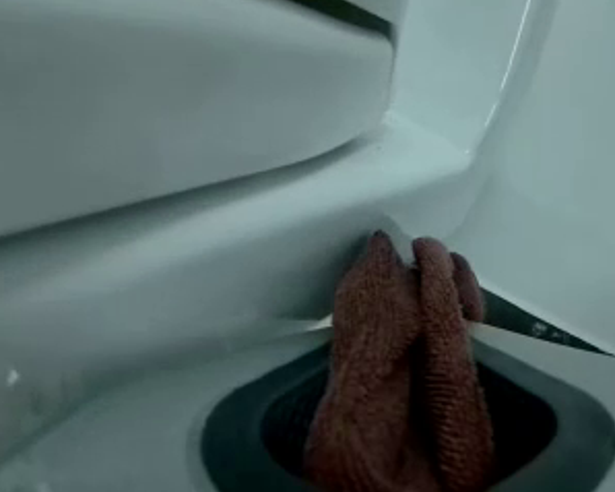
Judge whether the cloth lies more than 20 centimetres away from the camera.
no
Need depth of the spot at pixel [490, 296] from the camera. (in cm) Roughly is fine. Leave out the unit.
59
